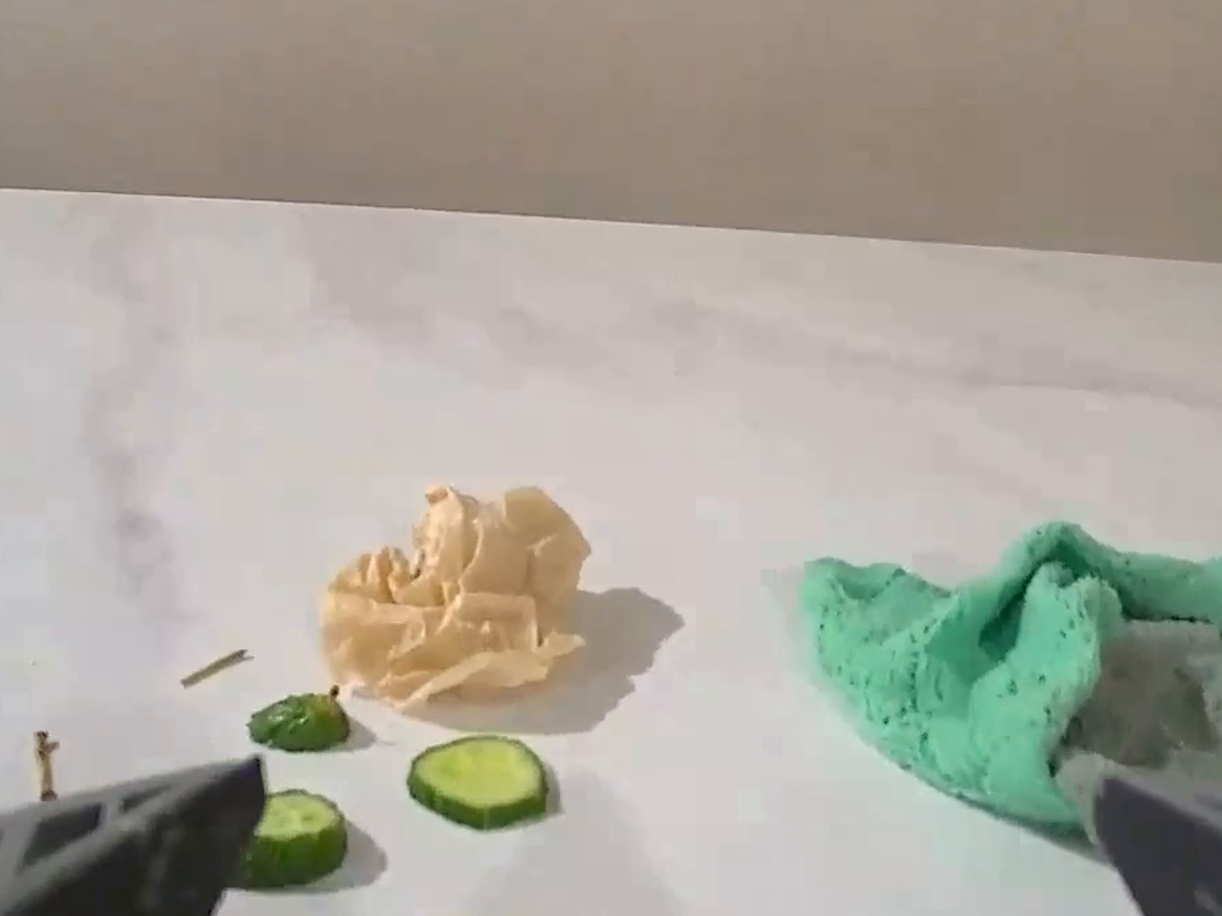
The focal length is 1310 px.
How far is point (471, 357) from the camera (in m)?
0.58
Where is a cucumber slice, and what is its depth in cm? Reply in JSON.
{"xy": [482, 782], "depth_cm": 27.0}
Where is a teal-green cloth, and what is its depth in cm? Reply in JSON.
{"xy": [964, 679], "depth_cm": 30.9}
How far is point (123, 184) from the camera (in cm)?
111.3
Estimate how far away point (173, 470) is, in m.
0.44
